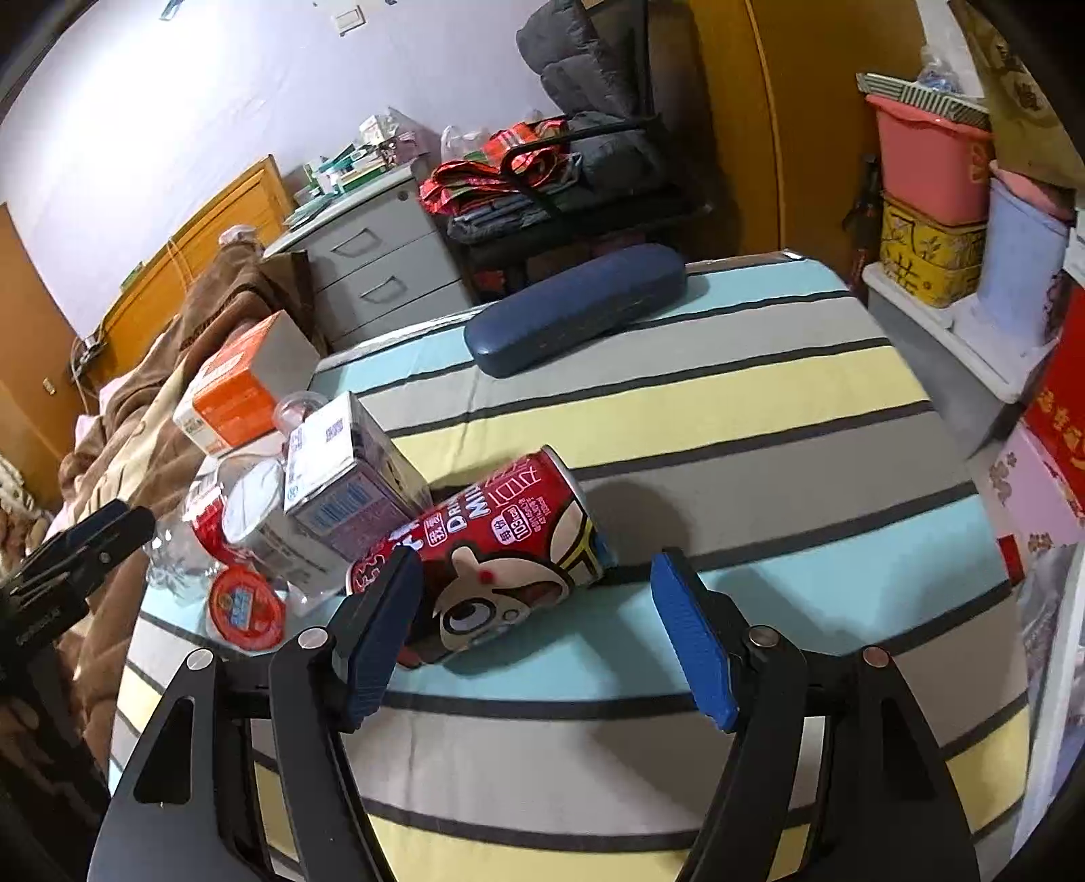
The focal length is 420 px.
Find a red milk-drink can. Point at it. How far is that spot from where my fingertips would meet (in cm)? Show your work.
Where the fingertips would meet: pixel (535, 565), depth ≈ 12.9 cm
Red milk-drink can: pixel (502, 549), depth ≈ 12.3 cm
Ahead = object depth − fingertip depth = 12.3 − 12.9 = -0.6 cm
Right of the fingertips ≈ -1.0 cm
Down from the fingertips ≈ -0.7 cm
Total distance = √(ahead² + right² + down²) = √((-0.6)² + (-1.0)² + (-0.7)²) = 1.4 cm
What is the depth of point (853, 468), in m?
0.138
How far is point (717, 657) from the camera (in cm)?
6.9
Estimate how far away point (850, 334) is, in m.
0.180
